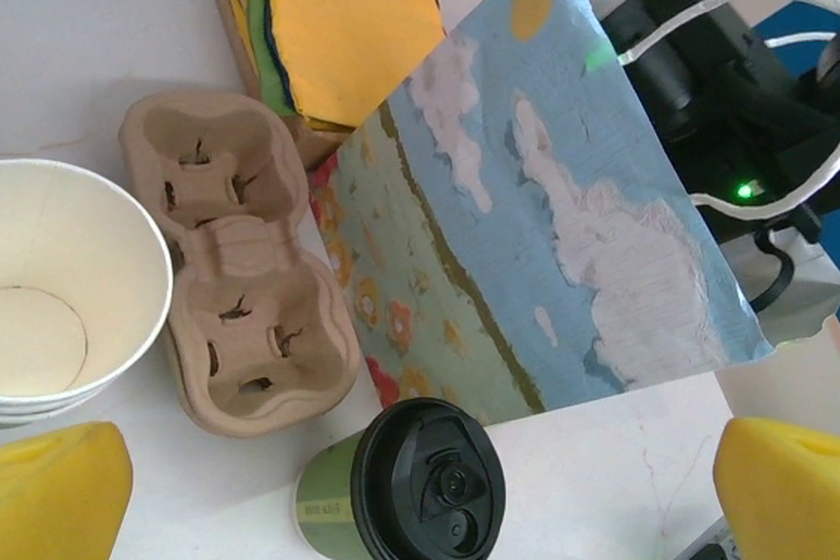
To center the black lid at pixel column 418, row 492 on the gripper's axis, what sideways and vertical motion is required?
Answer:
Right 1 millimetre, down 156 millimetres.
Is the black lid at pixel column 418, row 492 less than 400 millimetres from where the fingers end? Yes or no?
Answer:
Yes.
